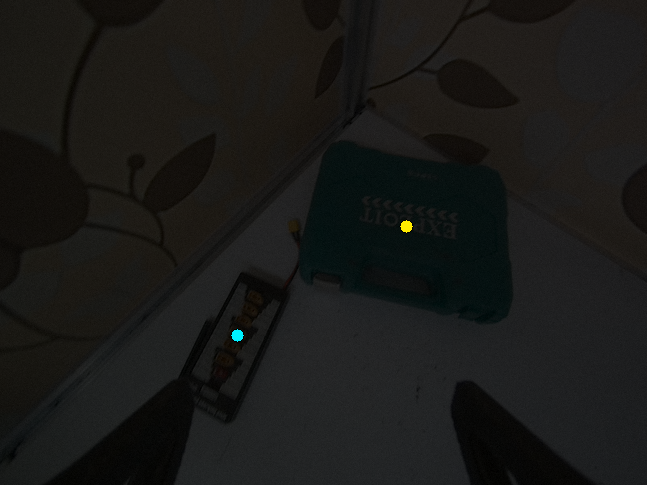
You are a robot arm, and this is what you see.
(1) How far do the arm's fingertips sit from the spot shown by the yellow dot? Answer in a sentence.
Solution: It's 25.8 cm.
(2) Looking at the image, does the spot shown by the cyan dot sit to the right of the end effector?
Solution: No
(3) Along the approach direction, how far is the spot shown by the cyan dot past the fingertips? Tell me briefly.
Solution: 16.8 cm more.
